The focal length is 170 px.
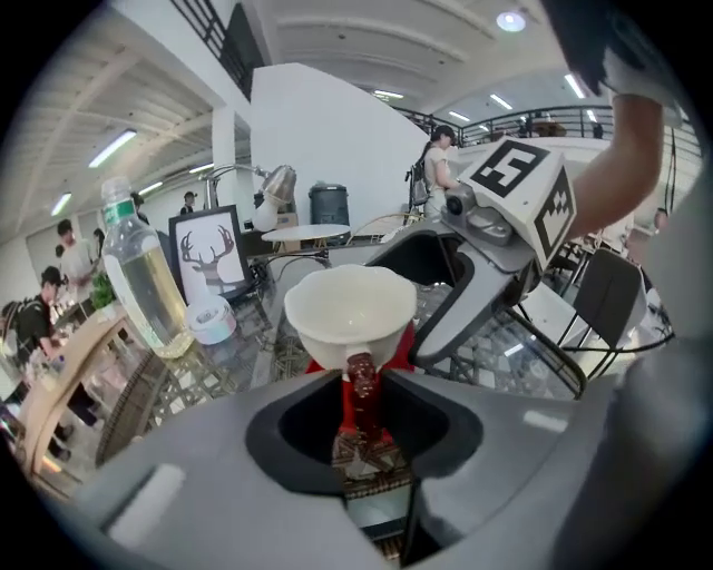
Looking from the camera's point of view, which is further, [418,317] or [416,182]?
[416,182]

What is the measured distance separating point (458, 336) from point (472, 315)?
0.016 meters

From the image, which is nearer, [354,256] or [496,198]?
[496,198]

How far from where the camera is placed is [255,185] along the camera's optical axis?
2384 millimetres

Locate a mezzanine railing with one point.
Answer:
[557, 112]

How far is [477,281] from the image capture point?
0.101 metres

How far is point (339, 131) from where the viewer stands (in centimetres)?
222.3

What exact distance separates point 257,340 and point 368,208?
304.2 centimetres

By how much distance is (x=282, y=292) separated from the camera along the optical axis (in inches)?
12.84

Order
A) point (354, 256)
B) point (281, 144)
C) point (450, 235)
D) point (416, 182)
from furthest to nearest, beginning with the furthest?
point (281, 144) > point (416, 182) > point (354, 256) > point (450, 235)

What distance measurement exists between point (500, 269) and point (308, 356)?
0.212m

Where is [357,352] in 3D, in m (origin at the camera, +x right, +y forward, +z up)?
(-0.001, 0.103, -0.043)

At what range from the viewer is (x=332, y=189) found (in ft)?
7.230

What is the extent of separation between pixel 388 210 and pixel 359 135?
1452 millimetres

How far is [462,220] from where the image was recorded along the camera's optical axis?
0.404 feet

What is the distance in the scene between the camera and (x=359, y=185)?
2.667 meters

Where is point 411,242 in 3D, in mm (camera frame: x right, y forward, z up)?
(57, 171, 46)

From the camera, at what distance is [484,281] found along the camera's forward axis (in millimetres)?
98
